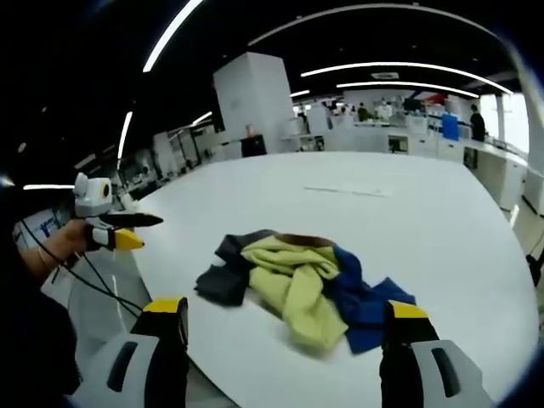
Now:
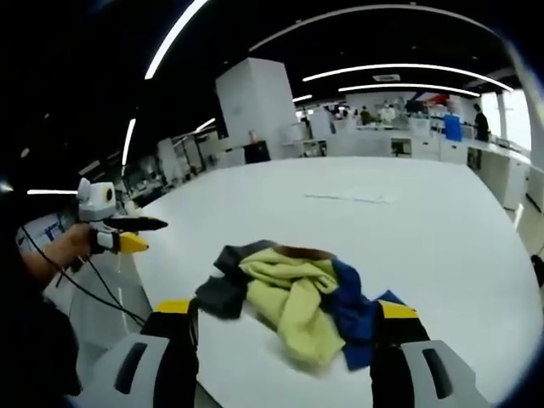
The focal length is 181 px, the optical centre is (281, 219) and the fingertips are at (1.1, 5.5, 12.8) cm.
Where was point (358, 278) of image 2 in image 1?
[359, 265]
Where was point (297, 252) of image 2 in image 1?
[298, 239]
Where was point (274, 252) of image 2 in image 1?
[276, 240]
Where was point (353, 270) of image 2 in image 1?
[353, 257]
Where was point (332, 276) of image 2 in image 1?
[334, 263]
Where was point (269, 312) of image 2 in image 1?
[272, 298]
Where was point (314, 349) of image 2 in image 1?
[320, 332]
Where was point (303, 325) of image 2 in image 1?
[308, 310]
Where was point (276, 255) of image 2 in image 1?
[278, 242]
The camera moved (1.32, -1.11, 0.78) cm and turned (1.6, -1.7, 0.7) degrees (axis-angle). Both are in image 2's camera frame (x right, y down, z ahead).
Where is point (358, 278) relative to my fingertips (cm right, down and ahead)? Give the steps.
Same point in image 1: (359, 265)
Lens distortion: small
Without the rotation = (359, 265) rotated by (-1.6, 1.7, -0.7) degrees = (367, 270)
Disparity in x = 367 - 358 = 9 px, too small to triangulate
Depth ~ 22.0 cm
Right of the camera ~ 10.5 cm
Down from the camera ~ 8.0 cm
Offset = (right, down, depth) - fingertips = (10.5, 8.0, 22.0) - (1.1, 5.5, 12.8) = (9.4, 2.5, 9.2) cm
Between the fingers? no
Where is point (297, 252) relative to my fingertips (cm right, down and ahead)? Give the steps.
Same point in image 1: (298, 239)
Lens distortion: small
Without the rotation = (298, 239) rotated by (-1.6, 1.7, -0.7) degrees = (304, 244)
Disparity in y = 244 - 252 = -8 px, too small to triangulate
Depth ~ 29.0 cm
Right of the camera = (x - centre x) * depth / focal length = (297 - 281) * 29.0 / 181 = 2.6 cm
Down from the camera = (y - centre y) * depth / focal length = (252 - 219) * 29.0 / 181 = 5.3 cm
Offset = (right, down, depth) - fingertips = (2.6, 5.3, 29.0) - (1.1, 5.5, 12.8) = (1.5, -0.2, 16.2) cm
Between the fingers? no
